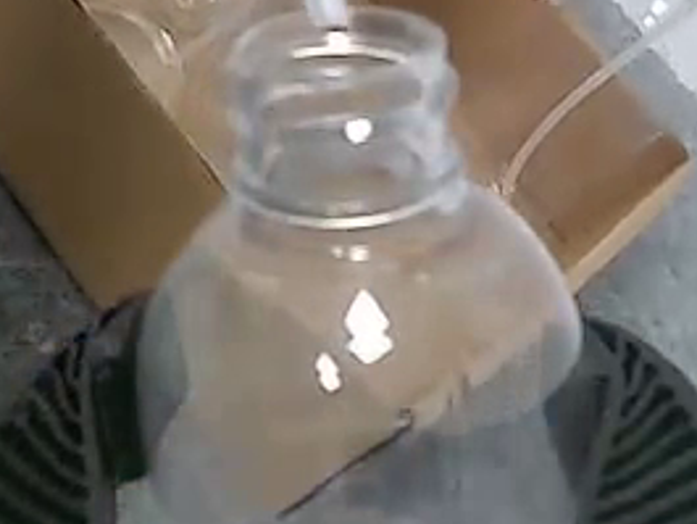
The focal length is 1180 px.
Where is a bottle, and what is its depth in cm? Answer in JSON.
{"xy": [364, 333], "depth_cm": 10.9}
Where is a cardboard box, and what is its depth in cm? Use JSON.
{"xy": [11, 61], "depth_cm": 23.5}
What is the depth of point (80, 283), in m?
0.24
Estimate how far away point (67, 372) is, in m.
0.11
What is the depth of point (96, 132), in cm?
22.8
